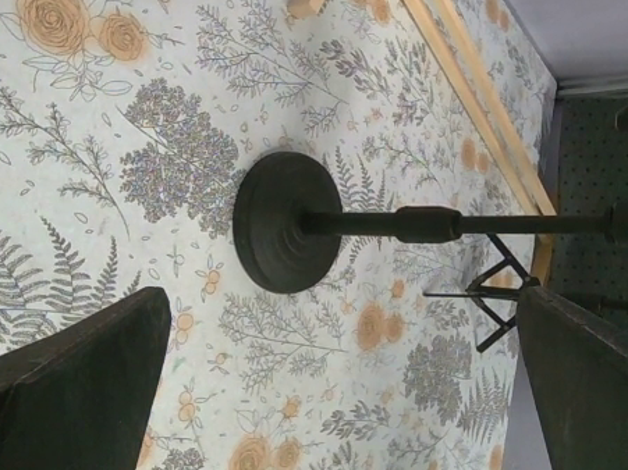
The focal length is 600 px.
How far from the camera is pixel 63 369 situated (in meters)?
0.096

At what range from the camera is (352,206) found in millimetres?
536

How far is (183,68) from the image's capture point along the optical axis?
395mm

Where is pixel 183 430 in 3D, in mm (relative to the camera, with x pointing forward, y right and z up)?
(407, -86, -130)

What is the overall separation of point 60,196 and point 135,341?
23.8cm

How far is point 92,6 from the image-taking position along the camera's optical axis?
0.346 metres

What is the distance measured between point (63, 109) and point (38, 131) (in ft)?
0.063

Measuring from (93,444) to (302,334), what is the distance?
1.276ft

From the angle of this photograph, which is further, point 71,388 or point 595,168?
point 595,168

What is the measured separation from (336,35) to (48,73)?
258 mm

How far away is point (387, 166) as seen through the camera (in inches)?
22.72

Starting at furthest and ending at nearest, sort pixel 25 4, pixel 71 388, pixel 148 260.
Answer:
pixel 148 260, pixel 25 4, pixel 71 388

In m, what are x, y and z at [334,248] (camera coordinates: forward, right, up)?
(0.492, 0.018, -0.011)

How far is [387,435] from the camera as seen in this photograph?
59.3cm

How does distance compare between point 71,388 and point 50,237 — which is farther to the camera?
point 50,237

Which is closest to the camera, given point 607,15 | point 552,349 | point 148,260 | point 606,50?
point 552,349

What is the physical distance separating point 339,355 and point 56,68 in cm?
32.2

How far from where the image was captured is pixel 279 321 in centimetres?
47.1

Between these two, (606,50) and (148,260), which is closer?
(148,260)

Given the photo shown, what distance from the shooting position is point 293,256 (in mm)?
457

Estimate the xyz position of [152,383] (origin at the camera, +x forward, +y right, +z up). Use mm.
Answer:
(138, -36, -33)

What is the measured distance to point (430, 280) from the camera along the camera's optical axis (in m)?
0.647

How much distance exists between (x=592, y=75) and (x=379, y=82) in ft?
1.737
